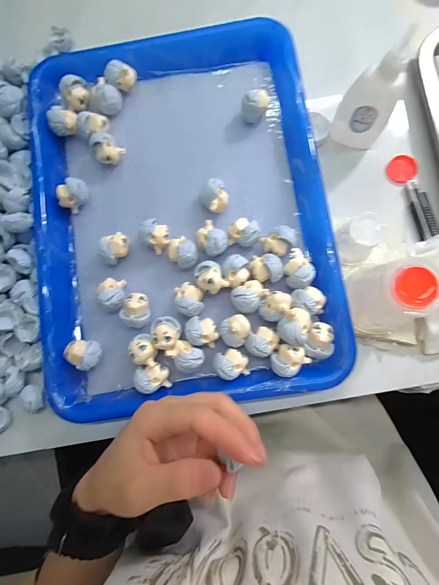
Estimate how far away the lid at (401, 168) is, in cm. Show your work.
Edges: (384, 170), (418, 170)
Actual span ≈ 3.1 cm
Span in the image = 418 − 384 = 34 px
Focal length ≈ 290 px
Distance = focal length × actual span ÷ span in the image = 290 × 3.1 ÷ 34 = 26.4 cm
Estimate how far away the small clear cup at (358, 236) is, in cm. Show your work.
Edges: (358, 215), (358, 263)
Actual span ≈ 4.0 cm
Span in the image = 263 − 215 = 48 px
Distance = focal length × actual span ÷ span in the image = 290 × 4.0 ÷ 48 = 24.2 cm
